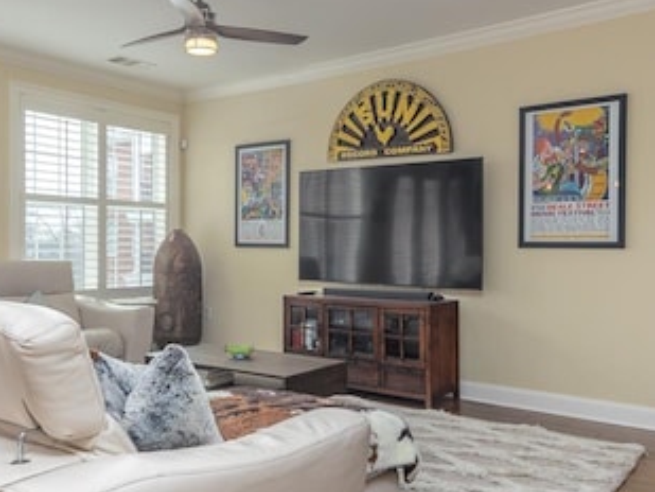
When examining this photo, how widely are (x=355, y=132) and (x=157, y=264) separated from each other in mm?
2095

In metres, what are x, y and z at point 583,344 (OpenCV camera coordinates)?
(1.63, 0.64, 4.46)

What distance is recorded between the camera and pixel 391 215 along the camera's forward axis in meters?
5.18

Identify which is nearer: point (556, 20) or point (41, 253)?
point (556, 20)

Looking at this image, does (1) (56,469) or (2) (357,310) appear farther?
(2) (357,310)

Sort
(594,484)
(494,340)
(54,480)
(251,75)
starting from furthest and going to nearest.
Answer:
(251,75) > (494,340) > (594,484) > (54,480)

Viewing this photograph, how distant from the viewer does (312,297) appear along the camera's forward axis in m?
5.25

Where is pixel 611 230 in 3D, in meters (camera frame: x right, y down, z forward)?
(1.74, -0.09, 4.37)

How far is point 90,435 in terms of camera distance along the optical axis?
142 centimetres

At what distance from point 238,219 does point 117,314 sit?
70.6 inches

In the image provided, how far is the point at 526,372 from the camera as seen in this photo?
184 inches

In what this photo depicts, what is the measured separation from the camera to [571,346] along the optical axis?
4504 millimetres

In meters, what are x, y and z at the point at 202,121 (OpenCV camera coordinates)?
(-1.18, -1.15, 6.69)

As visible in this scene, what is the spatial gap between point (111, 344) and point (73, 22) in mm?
2155

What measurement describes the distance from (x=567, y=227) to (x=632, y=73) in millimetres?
983

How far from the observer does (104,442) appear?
1.47 metres

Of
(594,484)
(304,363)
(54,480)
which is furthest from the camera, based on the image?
(304,363)

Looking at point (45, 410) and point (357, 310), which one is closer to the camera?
point (45, 410)

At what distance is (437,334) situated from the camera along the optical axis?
4.70 m

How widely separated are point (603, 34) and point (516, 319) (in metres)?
1.85

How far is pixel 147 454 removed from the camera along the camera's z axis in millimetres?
1417

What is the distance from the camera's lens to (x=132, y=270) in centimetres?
637

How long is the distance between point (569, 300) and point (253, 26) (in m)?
2.72
